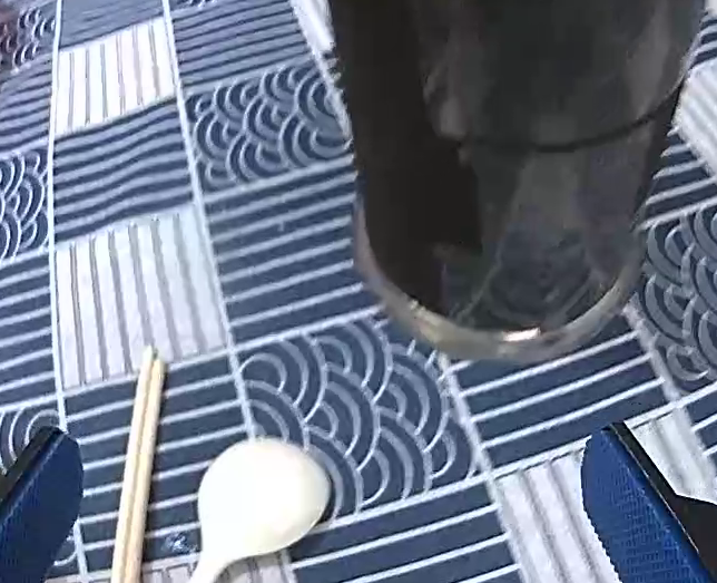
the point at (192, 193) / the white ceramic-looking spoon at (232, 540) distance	15.8cm
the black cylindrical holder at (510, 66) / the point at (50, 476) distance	11.7cm
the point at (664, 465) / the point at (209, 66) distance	28.9cm
